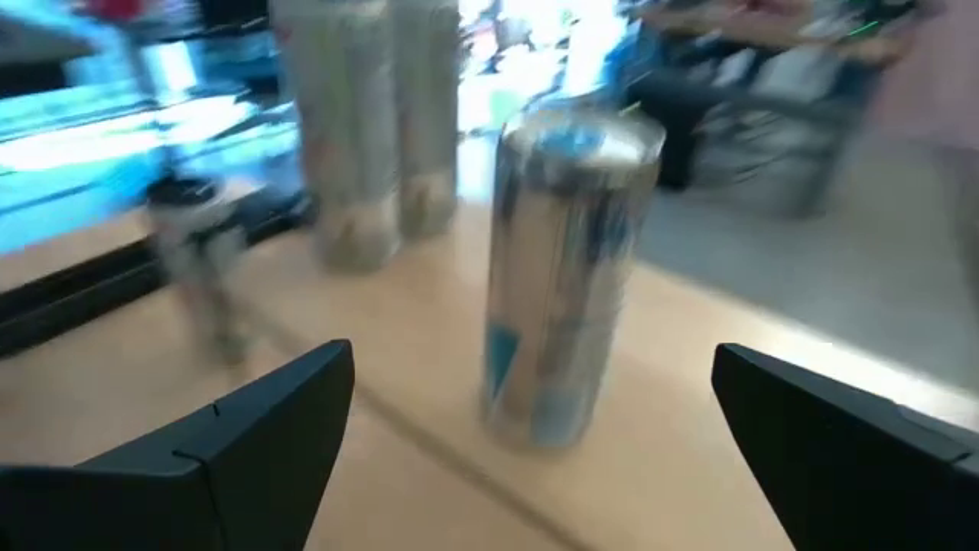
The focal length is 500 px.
**Forward gap along the approach axis between gripper tips and the canned beverage @ <575, 155>?**
About 5.1 cm

**Forward gap along the approach axis between gripper tips and the can @ <334, 37>?**
About 16.0 cm

**Where do I need to move, side to side and up and down, to be pointing at the can @ <334, 37>?**
8.9 cm to the left and 7.9 cm up

**Which vertical way does the arm shift, in its camera's picture, to aim straight at the canned beverage @ <575, 155>?**
Up

**In this wrist-cam shot, is the canned beverage @ <575, 155> on the left or the right side of the fingers?**
Right

